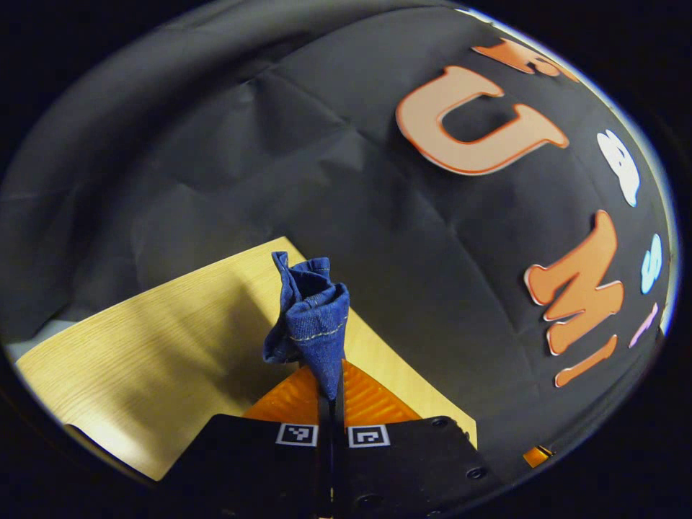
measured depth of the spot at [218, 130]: 15 inches
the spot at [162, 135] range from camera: 12 inches
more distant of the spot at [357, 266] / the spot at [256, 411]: The spot at [357, 266]
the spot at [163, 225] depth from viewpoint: 19 inches
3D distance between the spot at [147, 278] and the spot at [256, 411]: 30 inches
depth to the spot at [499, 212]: 15 inches
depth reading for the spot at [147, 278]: 21 inches
